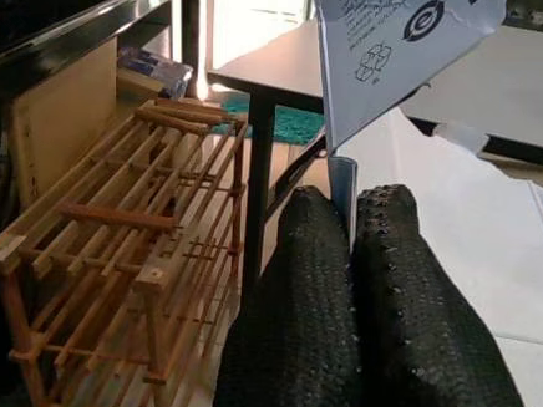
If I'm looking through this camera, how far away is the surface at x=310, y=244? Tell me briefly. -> It's about 72 mm away.
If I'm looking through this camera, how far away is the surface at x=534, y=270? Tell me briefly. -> It's about 181 mm away.
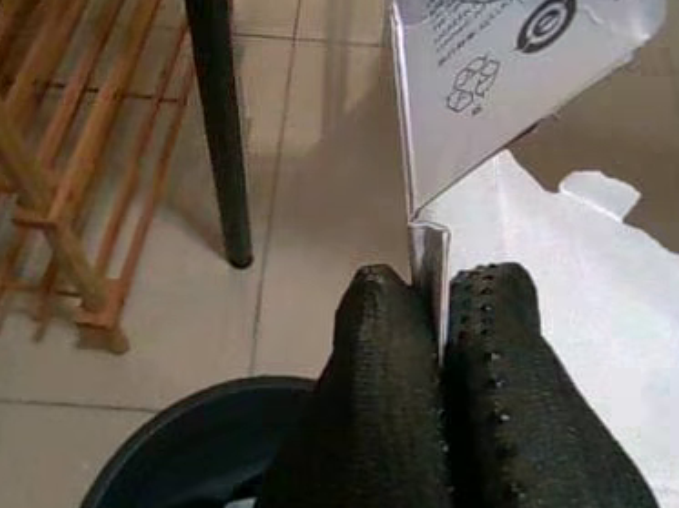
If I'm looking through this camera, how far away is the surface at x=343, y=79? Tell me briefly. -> It's about 877 mm away.
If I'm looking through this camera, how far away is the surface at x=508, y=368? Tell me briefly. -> It's about 69 mm away.
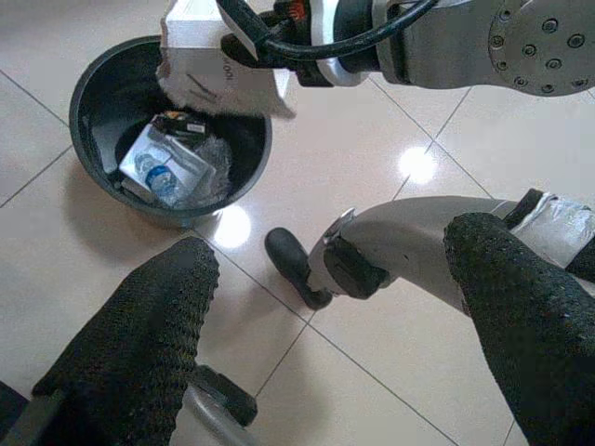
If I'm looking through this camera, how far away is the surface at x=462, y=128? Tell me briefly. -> It's about 858 mm away.
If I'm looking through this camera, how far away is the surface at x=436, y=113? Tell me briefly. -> It's about 837 mm away.
